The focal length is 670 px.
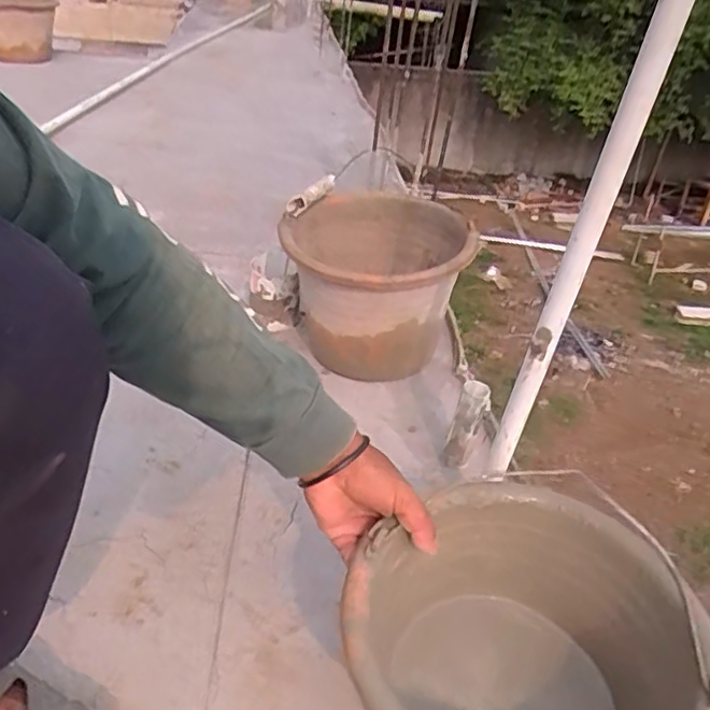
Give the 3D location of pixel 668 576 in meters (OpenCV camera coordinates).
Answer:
(0.238, 0.168, 0.506)

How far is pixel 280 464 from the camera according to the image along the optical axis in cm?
51.4

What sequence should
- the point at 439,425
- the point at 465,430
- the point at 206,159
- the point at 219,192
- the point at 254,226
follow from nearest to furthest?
the point at 465,430 < the point at 439,425 < the point at 254,226 < the point at 219,192 < the point at 206,159

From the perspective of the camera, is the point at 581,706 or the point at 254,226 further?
the point at 254,226

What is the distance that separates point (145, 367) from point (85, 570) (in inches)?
12.54

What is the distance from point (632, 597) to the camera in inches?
20.79

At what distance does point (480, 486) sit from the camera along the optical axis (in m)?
0.568

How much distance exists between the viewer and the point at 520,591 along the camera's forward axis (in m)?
0.585

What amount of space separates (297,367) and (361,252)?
0.586 meters

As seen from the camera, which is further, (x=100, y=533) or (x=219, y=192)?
(x=219, y=192)

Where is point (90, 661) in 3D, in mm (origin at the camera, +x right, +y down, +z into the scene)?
(-233, 270, 589)

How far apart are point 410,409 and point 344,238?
0.304 m

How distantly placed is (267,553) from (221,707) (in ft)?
0.547

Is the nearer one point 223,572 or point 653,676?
point 653,676

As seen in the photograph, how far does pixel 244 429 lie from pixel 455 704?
0.267 m

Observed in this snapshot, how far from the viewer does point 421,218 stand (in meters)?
1.026

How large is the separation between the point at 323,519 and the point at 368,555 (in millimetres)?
49

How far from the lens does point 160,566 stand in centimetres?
67.9

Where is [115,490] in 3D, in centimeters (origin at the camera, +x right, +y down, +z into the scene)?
(-27.2, 15.4, 76.0)

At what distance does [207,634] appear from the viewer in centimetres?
62.3

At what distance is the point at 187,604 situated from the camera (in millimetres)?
646

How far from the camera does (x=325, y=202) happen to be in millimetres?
1049

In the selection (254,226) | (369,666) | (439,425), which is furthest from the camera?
(254,226)
